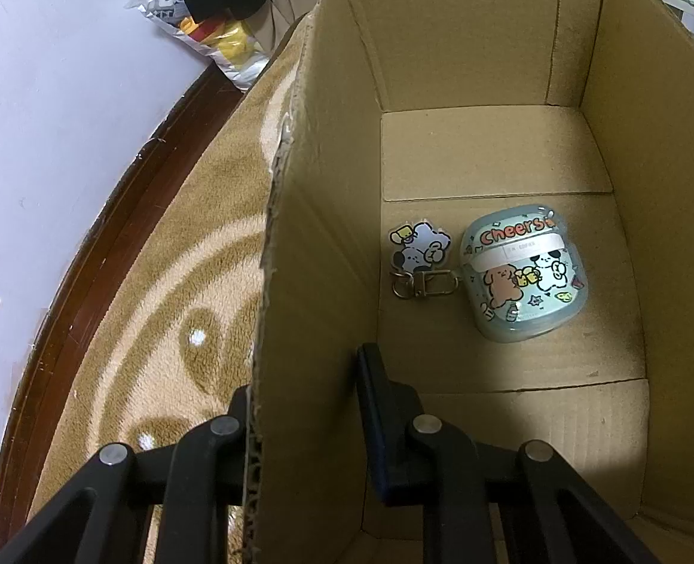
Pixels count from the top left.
The surface at column 113, row 313 or the surface at column 224, row 430: which one is nearer the camera?
surface at column 224, row 430
What's the z-distance of the surface at column 225, row 181 from the camera (mm)? Just the number.
261
Give me the range from the camera to the surface at column 312, row 251. [mm] Just the number.
97
What's the straight distance from the surface at column 262, row 136 over to the surface at column 113, row 313 (mm)? Just the number.
183
